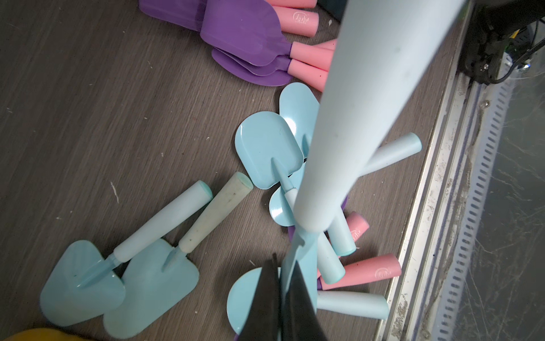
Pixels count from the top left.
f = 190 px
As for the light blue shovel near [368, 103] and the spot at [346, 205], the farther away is the spot at [346, 205].
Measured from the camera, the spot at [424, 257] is 28.7 centimeters away.
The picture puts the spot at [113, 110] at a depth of 21.1 centimeters.
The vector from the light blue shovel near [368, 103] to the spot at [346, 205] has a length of 24.4 centimeters.
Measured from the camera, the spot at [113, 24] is 21.4 centimeters away.
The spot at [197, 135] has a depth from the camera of 22.8 centimeters.
